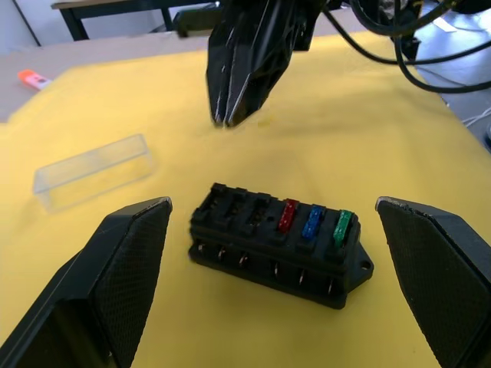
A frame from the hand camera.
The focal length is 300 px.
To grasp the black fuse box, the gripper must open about 1.9 in.
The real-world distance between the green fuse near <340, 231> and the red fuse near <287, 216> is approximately 1.1 in.
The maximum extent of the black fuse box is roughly 3.9 in.
